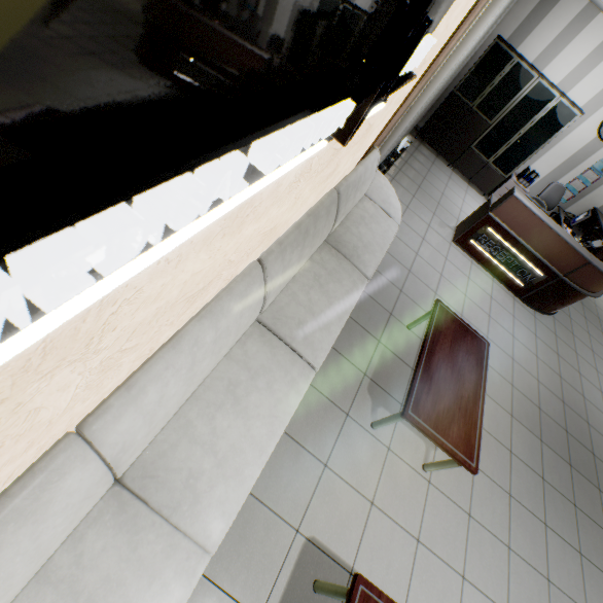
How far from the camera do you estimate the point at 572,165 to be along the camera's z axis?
23.1ft

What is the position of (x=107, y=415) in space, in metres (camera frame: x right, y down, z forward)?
(-0.74, 0.43, 1.27)

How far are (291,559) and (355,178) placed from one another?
310 cm

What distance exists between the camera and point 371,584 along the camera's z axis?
194cm

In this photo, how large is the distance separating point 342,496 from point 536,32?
8570 millimetres

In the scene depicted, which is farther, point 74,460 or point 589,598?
point 589,598

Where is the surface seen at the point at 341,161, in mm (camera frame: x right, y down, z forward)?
(330, -1171, 2704)

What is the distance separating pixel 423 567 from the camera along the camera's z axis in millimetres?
2684

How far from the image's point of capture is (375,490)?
2.82m

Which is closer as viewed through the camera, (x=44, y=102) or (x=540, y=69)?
(x=44, y=102)

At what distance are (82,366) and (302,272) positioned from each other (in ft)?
6.24

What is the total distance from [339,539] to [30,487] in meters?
2.17

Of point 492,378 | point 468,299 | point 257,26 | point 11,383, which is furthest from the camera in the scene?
point 468,299

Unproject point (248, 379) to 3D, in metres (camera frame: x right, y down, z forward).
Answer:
(-0.33, 0.48, 2.09)

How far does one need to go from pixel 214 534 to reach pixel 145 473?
45 cm

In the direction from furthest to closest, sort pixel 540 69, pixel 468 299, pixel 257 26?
pixel 540 69
pixel 468 299
pixel 257 26

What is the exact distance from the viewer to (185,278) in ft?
4.47

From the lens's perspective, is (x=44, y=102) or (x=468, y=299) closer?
(x=44, y=102)

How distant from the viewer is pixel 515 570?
306 centimetres

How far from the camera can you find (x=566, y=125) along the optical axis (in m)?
6.28

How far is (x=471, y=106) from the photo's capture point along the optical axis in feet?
22.2

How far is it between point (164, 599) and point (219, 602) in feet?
2.49

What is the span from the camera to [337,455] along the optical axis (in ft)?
9.23
